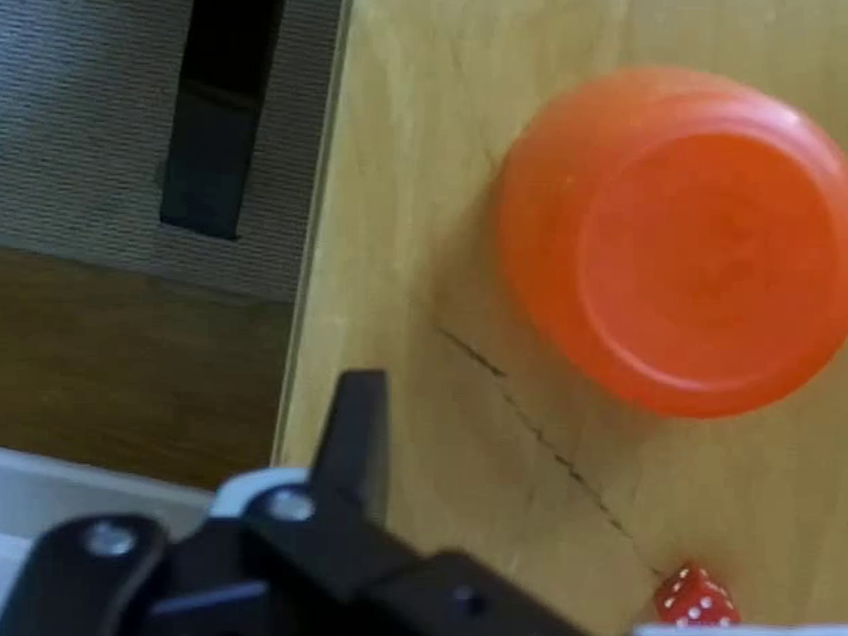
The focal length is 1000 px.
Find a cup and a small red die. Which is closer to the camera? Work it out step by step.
Cup: pixel (718, 255), depth ≈ 16.6 cm
Small red die: pixel (695, 596), depth ≈ 26.1 cm
Compare the depths: 16.6 < 26.1
Answer: cup
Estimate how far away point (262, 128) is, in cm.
101.4
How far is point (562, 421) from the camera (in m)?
0.261
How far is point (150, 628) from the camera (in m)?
0.101
